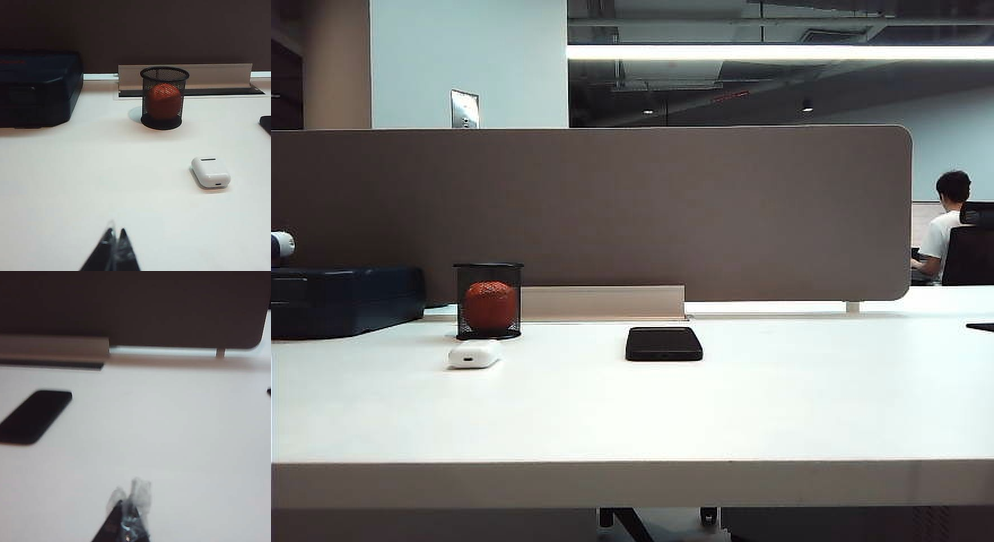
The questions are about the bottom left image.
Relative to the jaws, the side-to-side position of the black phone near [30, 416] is 20.8 cm to the left.
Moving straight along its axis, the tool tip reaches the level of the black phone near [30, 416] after 31.1 cm.
